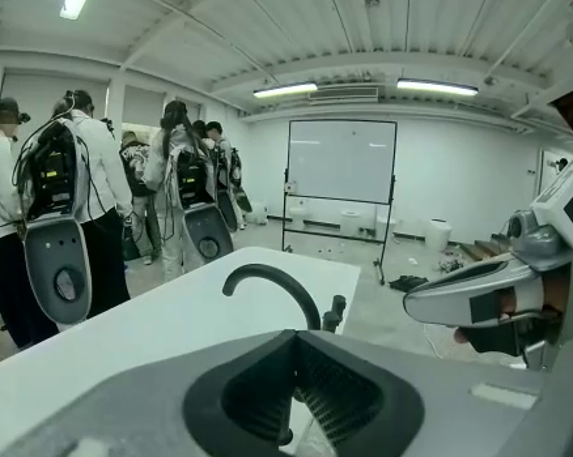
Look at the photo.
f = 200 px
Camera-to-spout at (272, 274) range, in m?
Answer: 0.30
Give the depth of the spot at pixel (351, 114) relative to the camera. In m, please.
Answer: 3.41
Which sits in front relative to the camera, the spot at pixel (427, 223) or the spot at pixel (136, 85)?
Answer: spot at pixel (136, 85)
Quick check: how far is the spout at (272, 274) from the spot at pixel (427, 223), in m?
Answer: 3.87
